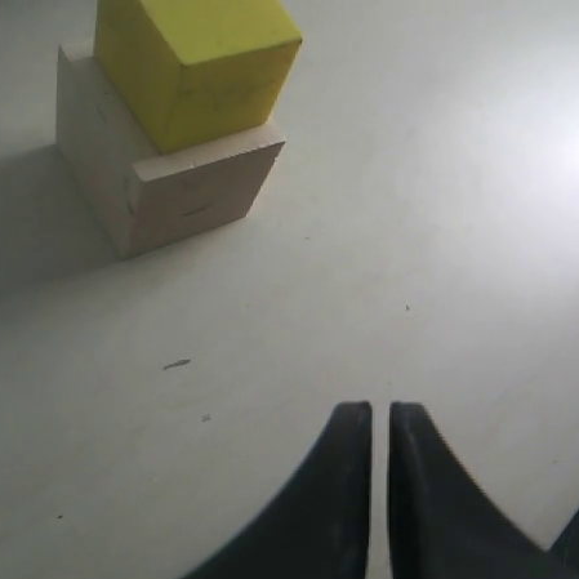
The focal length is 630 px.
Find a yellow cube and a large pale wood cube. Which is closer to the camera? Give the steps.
Yellow cube: at (197, 67), depth ≈ 25.1 cm
Large pale wood cube: at (152, 199), depth ≈ 30.0 cm
Depths: 25.1 < 30.0
Answer: yellow cube
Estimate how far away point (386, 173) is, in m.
0.458
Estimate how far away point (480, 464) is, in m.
0.389
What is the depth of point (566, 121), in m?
0.582
